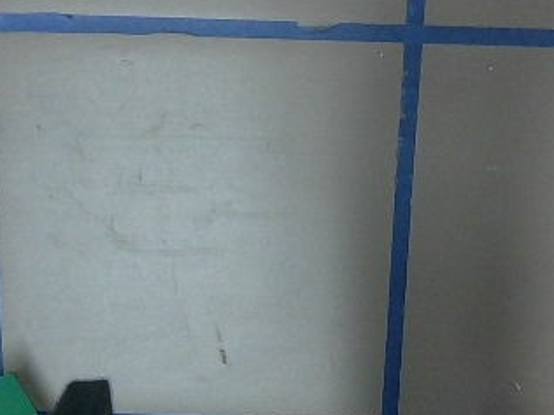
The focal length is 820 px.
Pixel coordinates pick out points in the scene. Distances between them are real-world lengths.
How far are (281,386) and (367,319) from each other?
0.219 feet

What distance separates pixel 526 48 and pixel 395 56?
72 mm

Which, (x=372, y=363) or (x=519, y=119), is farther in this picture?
(x=372, y=363)

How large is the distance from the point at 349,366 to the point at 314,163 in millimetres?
126

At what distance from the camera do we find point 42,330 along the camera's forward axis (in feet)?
1.623

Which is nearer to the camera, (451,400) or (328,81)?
(328,81)

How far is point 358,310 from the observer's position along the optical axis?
484mm

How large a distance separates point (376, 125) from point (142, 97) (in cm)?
13.1

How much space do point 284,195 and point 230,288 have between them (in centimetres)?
6.5

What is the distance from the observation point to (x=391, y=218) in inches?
18.48

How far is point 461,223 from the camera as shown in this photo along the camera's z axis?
0.469 metres

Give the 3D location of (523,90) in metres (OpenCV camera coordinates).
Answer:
(0.136, -0.065, 0.449)

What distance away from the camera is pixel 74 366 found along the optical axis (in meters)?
0.500

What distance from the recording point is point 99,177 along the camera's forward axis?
0.470m

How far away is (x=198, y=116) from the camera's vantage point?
18.09 inches

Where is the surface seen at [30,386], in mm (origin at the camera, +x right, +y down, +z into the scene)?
(-149, 109, 504)

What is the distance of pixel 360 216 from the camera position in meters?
0.470

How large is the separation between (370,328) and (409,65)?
156mm

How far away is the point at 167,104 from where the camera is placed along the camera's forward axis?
45.9 centimetres

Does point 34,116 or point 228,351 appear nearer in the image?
point 34,116

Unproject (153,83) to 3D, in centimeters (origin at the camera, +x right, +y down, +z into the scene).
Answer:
(-6.8, -6.9, 45.6)
